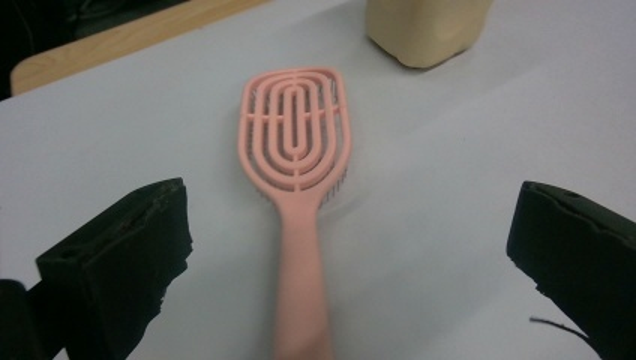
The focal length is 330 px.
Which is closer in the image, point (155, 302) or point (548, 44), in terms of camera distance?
point (155, 302)

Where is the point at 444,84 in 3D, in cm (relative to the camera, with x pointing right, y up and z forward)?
(10.5, 8.0, 27.0)

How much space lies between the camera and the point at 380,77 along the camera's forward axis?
28.0 centimetres

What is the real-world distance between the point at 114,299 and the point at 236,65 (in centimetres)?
27.7

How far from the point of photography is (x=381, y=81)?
277 mm

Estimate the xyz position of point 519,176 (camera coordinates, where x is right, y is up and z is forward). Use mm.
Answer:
(137, 3, 220)

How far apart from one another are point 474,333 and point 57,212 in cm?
28.2

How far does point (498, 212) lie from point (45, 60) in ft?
1.540

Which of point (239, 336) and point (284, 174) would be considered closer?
point (239, 336)

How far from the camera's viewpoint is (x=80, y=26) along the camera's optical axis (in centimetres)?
146.9

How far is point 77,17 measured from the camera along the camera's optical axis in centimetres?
151.0

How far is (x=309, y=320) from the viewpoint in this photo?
0.493 feet

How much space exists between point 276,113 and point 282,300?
0.122 meters

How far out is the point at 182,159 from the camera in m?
0.248

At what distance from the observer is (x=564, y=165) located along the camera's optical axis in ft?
0.729

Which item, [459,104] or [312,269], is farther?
[459,104]

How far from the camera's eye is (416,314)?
0.180 meters

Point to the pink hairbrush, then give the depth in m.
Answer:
[296, 158], 0.207 m
